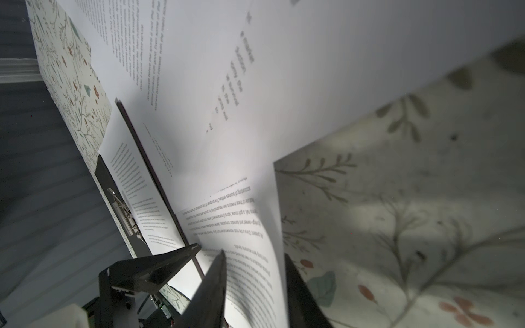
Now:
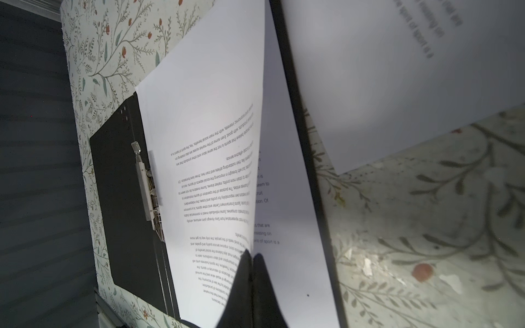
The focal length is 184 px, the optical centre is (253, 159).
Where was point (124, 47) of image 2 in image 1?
[84, 119]
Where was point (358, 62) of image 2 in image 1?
[165, 167]
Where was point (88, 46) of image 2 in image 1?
[67, 109]
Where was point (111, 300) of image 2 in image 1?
hidden
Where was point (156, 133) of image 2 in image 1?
[118, 181]
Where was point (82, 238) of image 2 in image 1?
[117, 237]
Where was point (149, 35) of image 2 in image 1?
[92, 116]
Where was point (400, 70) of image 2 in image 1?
[176, 175]
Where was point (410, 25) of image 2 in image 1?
[171, 155]
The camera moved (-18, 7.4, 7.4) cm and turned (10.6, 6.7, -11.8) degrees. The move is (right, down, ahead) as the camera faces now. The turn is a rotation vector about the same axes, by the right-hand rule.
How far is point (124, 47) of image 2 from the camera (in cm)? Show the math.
Same point in image 1: (84, 119)
Lens distortion: small, but non-square pixels can throw off triangulation
Depth by eye ≈ 27.9 cm
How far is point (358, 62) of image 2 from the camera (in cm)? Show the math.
Same point in image 1: (165, 167)
Lens distortion: small, but non-square pixels can throw off triangulation
Depth by eye ≈ 10.7 cm
